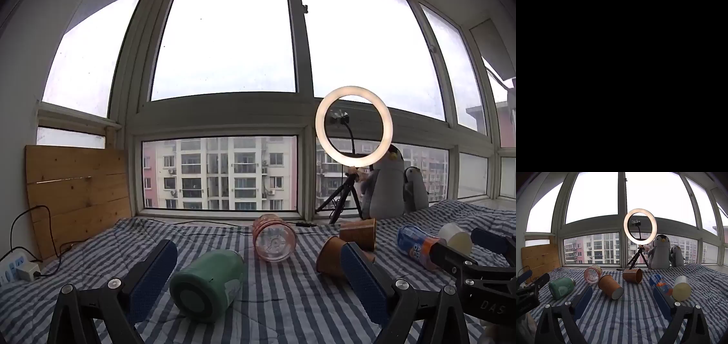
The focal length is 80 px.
### How far away from the viewer does the brown paper cup at pixel (x=610, y=286) sit (centimetres)? Number only.
26.8

### How far from the camera would you say the pale yellow cup at pixel (x=681, y=288) is (centimetres)? Number only.
21.2

### What distance is the point at (x=653, y=277) from the camera at (centimetres)? Number only.
31.4

### For this image, determine the depth of the point at (x=567, y=281). (Unit: centimetres) Number only.
27.7

### I'd like the distance from the camera to the point at (x=579, y=234). (Unit: centimetres) Number only.
66.5

### How far away from the viewer does the point at (x=648, y=212) sit (centimetres)? Number only.
40.2

